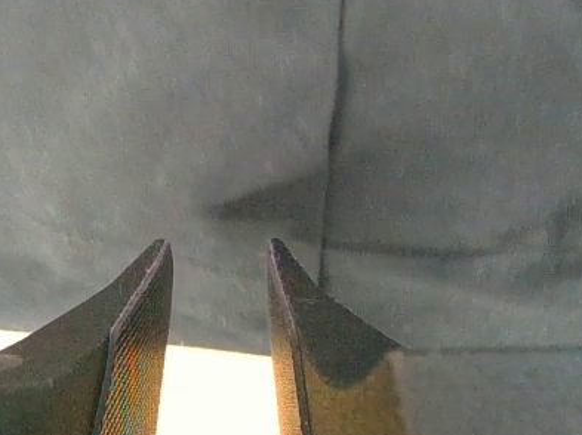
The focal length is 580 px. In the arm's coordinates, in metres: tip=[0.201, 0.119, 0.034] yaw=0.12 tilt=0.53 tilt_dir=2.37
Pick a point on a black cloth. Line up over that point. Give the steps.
Black cloth: at (394, 46)
Spot straight below the gripper: (240, 217)
Error right in the image ≈ 0.036 m
Error up in the image ≈ 0.051 m
Image right, in the arm's axes = (cos(yaw), sin(yaw)) = (cos(0.12), sin(0.12)) = (0.993, 0.120)
Image up, in the arm's axes = (-sin(yaw), cos(yaw)) = (-0.120, 0.993)
Move = error right * image right + error up * image up = 0.036 * (0.993, 0.120) + 0.051 * (-0.120, 0.993) = (0.030, 0.055) m
Goal = tip + move = (0.201, 0.119) + (0.030, 0.055) = (0.231, 0.174) m
Distance to move = sqrt(0.030^2 + 0.055^2) = 0.063 m
Lined up before moving (within 0.02 m)? 0.063 >= 0.02, so no
